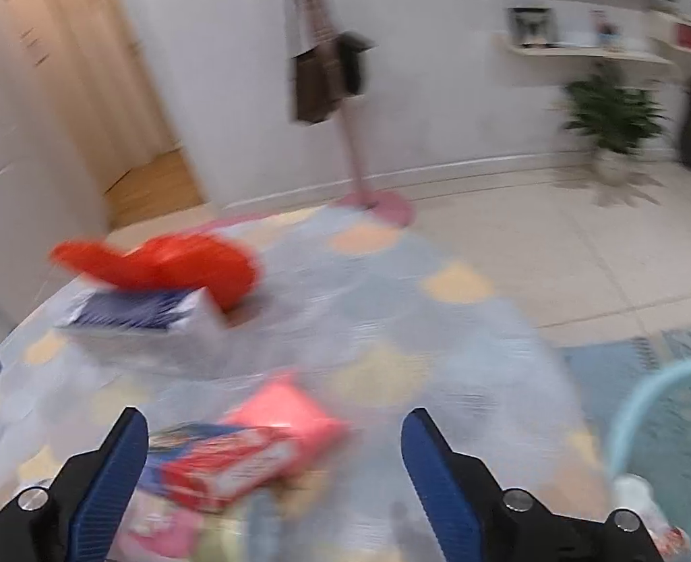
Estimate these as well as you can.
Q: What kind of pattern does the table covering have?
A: rounded, scale-like shapes in pastel colours
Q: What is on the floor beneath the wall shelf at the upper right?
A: a potted green plant
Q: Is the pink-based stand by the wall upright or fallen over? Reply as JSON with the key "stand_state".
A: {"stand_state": "upright"}
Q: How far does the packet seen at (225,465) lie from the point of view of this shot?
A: approx. 16.3 cm
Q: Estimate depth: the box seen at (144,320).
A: approx. 25.3 cm
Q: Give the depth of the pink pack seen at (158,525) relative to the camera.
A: approx. 15.1 cm
